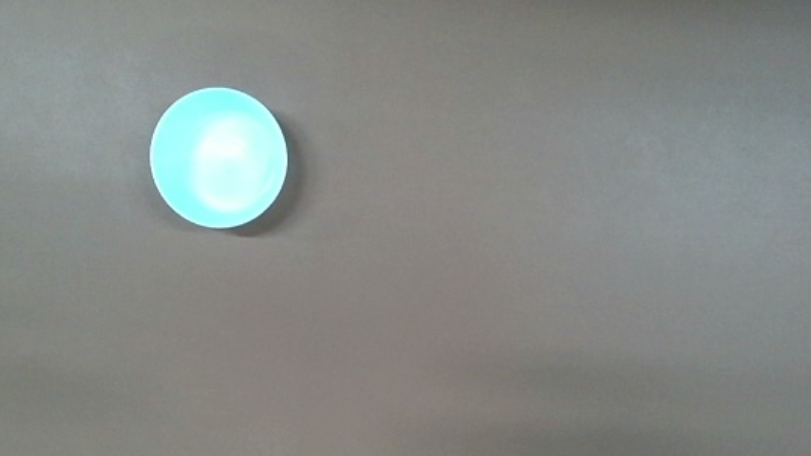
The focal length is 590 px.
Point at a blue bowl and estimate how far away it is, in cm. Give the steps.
Pixel: (220, 156)
Edges: (219, 88), (219, 229)
Apparent span = 229 - 88 = 141 px
Physical span ≈ 12.2 cm
Distance = focal length * physical span / apparent span = 590 * 12.2 / 141 = 51.0 cm
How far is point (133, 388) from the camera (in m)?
0.58
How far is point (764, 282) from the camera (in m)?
0.55
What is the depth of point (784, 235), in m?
0.55
